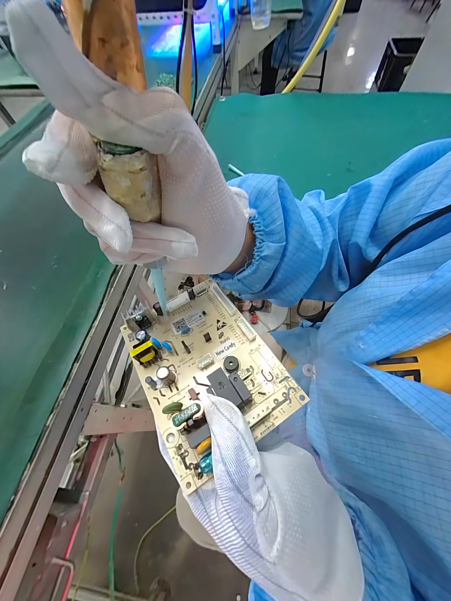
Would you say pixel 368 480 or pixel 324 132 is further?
pixel 324 132

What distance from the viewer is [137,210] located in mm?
115

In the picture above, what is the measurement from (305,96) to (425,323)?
0.83m

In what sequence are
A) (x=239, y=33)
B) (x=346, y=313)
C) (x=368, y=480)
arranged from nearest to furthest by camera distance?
(x=368, y=480) → (x=346, y=313) → (x=239, y=33)

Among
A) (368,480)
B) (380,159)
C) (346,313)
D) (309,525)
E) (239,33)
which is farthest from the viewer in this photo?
(239,33)

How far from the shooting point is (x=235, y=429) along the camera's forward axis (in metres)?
0.13

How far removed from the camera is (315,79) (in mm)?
2039

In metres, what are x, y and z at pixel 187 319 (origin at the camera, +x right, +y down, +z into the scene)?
(-0.035, 0.018, 0.206)

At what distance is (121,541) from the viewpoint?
0.82 m

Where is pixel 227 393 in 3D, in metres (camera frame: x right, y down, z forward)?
(0.002, 0.063, 0.152)

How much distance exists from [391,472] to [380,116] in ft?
3.64

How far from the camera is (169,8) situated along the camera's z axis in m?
0.72

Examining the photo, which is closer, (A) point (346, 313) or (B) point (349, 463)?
(B) point (349, 463)

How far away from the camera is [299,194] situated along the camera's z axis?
98.1 centimetres

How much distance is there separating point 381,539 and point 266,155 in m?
0.94

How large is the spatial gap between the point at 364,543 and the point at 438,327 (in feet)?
0.49

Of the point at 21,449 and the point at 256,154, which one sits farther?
the point at 256,154

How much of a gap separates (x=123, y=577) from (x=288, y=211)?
1237 mm

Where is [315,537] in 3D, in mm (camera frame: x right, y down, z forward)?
(49, 128, 121)

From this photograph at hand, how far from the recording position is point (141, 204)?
0.11 metres

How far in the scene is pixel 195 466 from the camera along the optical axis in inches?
5.69

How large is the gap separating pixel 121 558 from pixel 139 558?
8.3 centimetres

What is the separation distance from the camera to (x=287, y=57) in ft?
5.76
